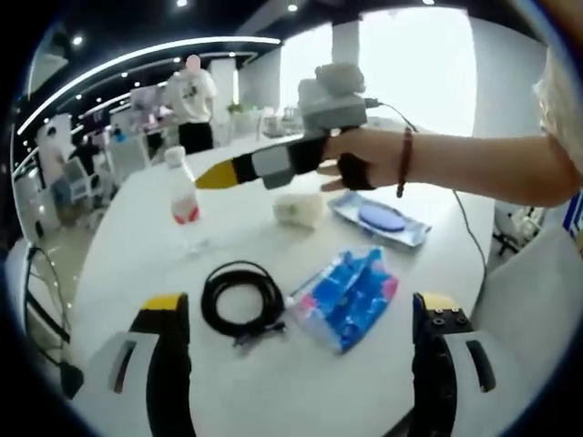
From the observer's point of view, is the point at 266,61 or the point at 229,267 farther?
the point at 266,61

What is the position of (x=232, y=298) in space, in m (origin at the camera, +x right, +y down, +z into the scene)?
(-0.088, 0.111, 0.228)

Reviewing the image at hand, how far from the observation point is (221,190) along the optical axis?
50.0cm

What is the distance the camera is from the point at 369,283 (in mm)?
232

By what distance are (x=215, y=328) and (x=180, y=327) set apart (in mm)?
145

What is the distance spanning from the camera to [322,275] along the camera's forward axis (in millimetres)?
263

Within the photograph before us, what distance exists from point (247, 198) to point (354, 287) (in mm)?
336

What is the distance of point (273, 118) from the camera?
9.689 feet

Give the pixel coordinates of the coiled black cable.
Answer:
(241,300)

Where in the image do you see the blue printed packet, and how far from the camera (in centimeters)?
[351, 296], 21.0 centimeters

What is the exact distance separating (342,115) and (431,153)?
0.292 ft

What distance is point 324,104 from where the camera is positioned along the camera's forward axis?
0.526 feet

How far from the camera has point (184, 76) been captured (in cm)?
121.1

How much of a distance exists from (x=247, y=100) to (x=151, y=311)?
631.2 centimetres

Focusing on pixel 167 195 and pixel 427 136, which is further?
pixel 167 195

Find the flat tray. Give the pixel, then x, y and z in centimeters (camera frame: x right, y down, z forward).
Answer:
(378,218), at (16.0, 0.9, 37.0)

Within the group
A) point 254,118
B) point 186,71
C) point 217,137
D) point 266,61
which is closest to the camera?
point 186,71

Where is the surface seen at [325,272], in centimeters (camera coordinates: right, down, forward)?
(3.8, 8.3, 26.6)

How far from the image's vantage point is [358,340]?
178 mm

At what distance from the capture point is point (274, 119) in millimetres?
2952

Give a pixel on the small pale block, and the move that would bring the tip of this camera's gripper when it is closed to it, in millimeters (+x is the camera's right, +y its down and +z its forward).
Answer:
(299, 208), offset (2, -60, 202)
